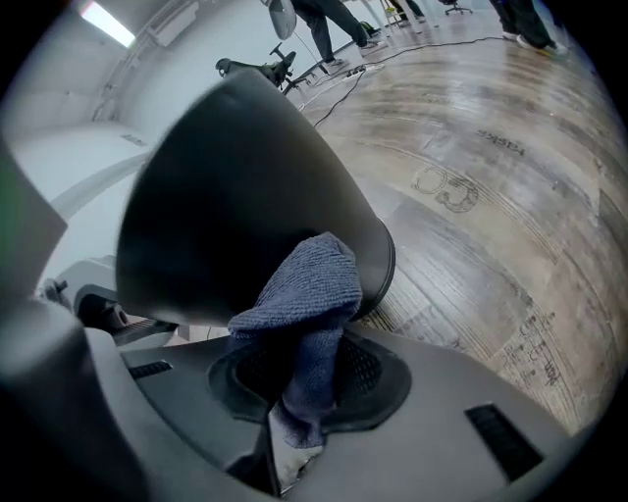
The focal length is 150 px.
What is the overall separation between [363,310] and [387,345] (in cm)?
14.5

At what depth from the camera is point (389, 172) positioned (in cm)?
26.0

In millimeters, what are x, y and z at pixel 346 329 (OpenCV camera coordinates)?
(21, 50, 84)

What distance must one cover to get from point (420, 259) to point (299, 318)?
198mm

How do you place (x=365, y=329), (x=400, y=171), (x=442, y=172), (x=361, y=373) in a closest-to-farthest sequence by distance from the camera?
(x=361, y=373), (x=365, y=329), (x=442, y=172), (x=400, y=171)

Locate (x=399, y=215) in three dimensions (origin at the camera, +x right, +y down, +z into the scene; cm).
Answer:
(14.6, -5.7, 22.4)

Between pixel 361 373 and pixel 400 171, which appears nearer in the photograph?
pixel 361 373

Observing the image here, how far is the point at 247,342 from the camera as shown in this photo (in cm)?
6.9

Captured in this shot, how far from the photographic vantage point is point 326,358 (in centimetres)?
7.6

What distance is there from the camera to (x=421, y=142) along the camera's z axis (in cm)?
22.6

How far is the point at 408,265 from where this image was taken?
0.194 meters

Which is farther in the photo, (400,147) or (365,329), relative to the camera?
(400,147)

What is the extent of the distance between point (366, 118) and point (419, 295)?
1.674ft

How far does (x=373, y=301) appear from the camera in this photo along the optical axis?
0.200 meters

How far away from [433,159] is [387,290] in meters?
0.254

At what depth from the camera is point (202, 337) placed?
1.511 ft

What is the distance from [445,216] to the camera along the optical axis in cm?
17.4

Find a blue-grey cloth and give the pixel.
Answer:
[306,285]
